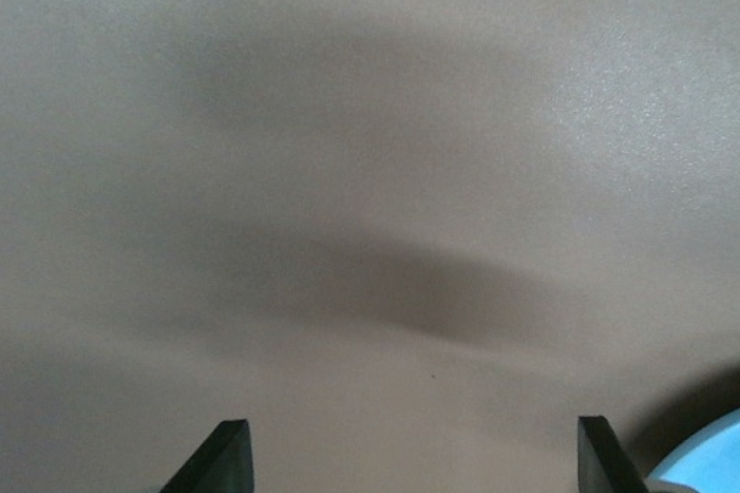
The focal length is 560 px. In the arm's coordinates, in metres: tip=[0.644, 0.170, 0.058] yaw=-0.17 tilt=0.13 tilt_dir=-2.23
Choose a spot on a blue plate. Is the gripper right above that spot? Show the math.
Blue plate: pixel (736, 479)
Going straight down, the gripper lands at: (432, 338)
Offset right in the image: about 0.124 m
Offset up in the image: about -0.058 m
Image right, in the arm's axes = (cos(yaw), sin(yaw)) = (cos(-0.17), sin(-0.17)) = (0.986, -0.169)
Image up, in the arm's axes = (-sin(yaw), cos(yaw)) = (0.169, 0.986)
Move = offset right * image right + offset up * image up = 0.124 * (0.986, -0.169) + (-0.058) * (0.169, 0.986) = (0.112, -0.078) m
Target = tip + move = (0.644, 0.170) + (0.112, -0.078) = (0.756, 0.092) m
Length of the move = sqrt(0.112^2 + (-0.078)^2) = 0.136 m
Lined up (within 0.02 m)? 0.136 >= 0.02, so no
